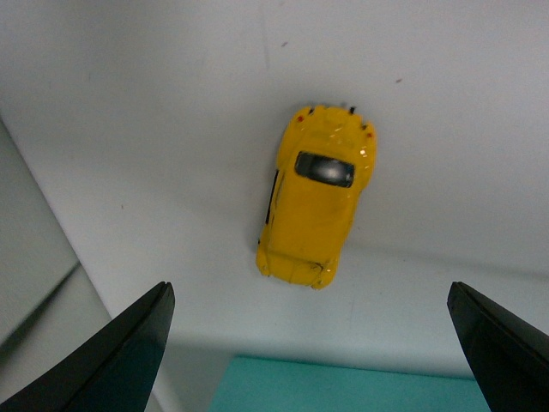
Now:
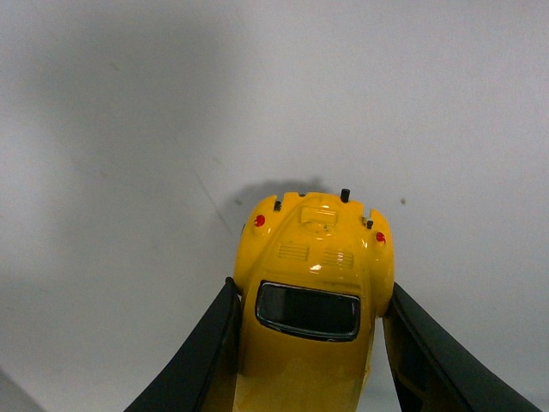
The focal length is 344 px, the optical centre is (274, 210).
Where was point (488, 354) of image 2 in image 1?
[411, 225]
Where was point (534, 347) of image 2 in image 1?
[441, 226]
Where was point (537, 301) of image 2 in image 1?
[455, 191]
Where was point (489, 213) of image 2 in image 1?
[449, 115]
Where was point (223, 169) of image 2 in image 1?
[281, 22]
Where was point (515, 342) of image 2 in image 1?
[431, 220]
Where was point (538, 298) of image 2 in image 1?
[456, 189]
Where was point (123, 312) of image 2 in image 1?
[151, 126]
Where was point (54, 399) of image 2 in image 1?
[54, 196]
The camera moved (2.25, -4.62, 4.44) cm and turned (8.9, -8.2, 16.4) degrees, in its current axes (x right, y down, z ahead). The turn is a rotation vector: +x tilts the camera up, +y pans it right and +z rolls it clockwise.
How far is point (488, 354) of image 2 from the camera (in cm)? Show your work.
Match in image 1: (411, 225)
Lens distortion: small
Without the rotation = (411, 225) rotated by (-8.9, 8.2, -16.4) degrees = (480, 231)
Shift in y = 231 − 354 = -123 px
Pixels from centre = 231 − 210 = 21 px
Depth = (focal length × move down − pixels from centre × move ahead) ÷ shift = (344 × (-4.62) − 21 × 4.44) ÷ (-123) = (-1589.28 − 93.24) ÷ (-123) = -1682.52 ÷ (-123) = 13.7 cm
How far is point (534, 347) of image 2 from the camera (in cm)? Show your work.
Match in image 1: (441, 226)
Lens distortion: small
Without the rotation = (441, 226) rotated by (-8.9, 8.2, -16.4) degrees = (514, 223)
Shift in y = 223 − 347 = -124 px
Pixels from centre = 223 − 210 = 13 px
Depth = (focal length × move down − pixels from centre × move ahead) ÷ shift = (344 × (-4.62) − 13 × 4.44) ÷ (-124) = (-1589.28 − 57.72) ÷ (-124) = -1647 ÷ (-124) = 13.3 cm
